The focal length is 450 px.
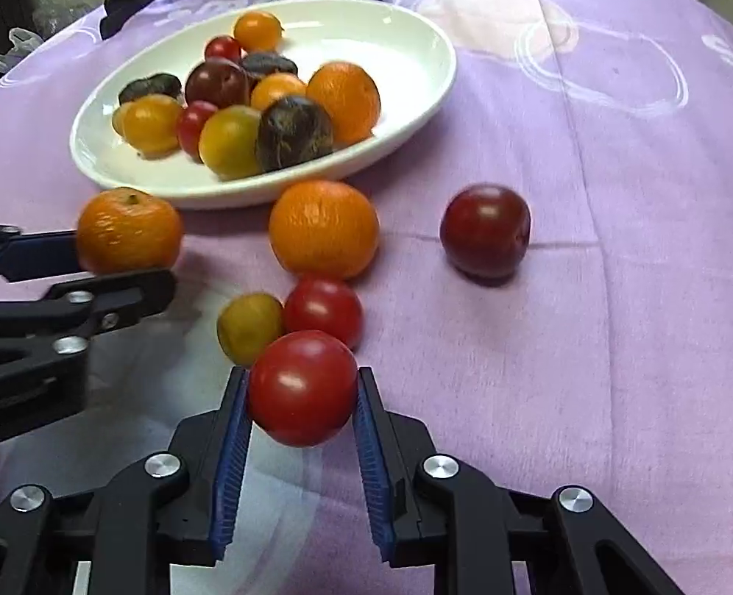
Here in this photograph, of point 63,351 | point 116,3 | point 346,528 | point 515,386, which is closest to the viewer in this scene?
point 63,351

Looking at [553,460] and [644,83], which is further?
[644,83]

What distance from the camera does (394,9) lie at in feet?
0.963

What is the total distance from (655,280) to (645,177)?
0.242ft

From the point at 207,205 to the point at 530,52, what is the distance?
0.891 ft

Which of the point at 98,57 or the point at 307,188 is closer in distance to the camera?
the point at 307,188

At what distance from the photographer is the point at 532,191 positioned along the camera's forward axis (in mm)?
221

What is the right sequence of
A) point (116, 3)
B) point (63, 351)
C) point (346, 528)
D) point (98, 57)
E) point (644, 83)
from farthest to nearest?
point (116, 3) > point (98, 57) > point (644, 83) > point (346, 528) > point (63, 351)

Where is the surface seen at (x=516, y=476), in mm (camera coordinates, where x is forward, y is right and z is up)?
(145, 54, -63)

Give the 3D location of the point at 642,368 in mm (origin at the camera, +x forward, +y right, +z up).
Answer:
(161, 115, -31)

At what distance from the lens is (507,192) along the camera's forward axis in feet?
0.575

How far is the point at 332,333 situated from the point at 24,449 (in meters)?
0.149

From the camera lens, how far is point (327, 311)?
0.162m

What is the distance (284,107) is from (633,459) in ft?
0.669

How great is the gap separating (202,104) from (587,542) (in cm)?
25.3

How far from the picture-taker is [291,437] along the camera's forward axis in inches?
4.23

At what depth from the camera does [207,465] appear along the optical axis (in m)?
0.077

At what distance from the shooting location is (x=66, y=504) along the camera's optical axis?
0.204 feet

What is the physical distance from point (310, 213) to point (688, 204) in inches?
8.22

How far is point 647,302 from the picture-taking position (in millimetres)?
178

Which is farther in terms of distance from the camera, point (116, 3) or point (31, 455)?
point (116, 3)

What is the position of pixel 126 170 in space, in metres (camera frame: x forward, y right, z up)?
(0.244, -0.147, 0.078)

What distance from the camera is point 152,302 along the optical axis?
152 mm
